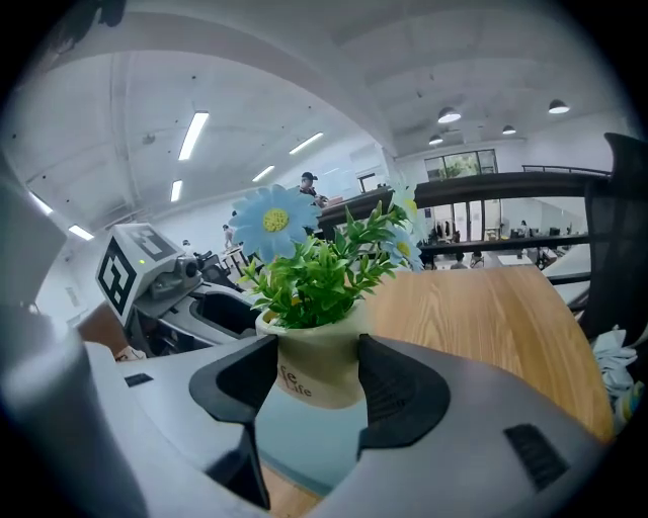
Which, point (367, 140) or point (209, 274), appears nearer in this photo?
point (209, 274)

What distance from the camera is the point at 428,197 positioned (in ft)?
1.366

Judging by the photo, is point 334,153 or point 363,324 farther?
point 334,153

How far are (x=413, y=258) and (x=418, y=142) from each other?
6.942 meters

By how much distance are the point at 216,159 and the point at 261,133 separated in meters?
1.545

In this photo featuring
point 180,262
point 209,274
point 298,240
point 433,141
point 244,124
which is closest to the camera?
point 298,240

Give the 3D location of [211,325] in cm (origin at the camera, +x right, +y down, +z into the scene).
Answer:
(-10.1, 6.0, 11.7)

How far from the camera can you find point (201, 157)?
305.0 centimetres

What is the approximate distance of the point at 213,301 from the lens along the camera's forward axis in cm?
16.3

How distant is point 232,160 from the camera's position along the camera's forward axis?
13.096 feet

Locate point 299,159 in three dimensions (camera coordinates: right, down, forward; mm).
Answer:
(-763, -3521, 4750)

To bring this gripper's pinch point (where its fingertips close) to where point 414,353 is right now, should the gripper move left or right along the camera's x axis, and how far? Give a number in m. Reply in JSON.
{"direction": "right", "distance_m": 0.049}

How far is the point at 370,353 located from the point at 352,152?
5.376 metres

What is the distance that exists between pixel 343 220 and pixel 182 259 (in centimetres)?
56.5

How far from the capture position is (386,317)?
343mm

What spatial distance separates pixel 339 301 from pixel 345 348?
1.15 inches

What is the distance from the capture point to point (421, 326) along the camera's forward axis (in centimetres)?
28.1

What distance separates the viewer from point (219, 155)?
11.127 feet

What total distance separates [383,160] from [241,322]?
16.476ft

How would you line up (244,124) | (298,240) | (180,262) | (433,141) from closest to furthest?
(298,240), (180,262), (244,124), (433,141)

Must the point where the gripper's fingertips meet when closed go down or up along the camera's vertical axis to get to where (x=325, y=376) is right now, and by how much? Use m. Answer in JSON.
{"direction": "down", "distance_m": 0.025}

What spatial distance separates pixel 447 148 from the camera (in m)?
3.990

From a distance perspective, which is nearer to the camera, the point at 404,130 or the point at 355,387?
the point at 355,387

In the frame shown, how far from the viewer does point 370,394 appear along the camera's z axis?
0.070 m

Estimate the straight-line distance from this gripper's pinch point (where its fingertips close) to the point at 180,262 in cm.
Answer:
16.4

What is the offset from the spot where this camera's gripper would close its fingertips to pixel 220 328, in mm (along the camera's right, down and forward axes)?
(-85, 9, 12)

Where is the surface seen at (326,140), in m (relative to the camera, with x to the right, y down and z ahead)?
(0.173, -3.844, 4.162)
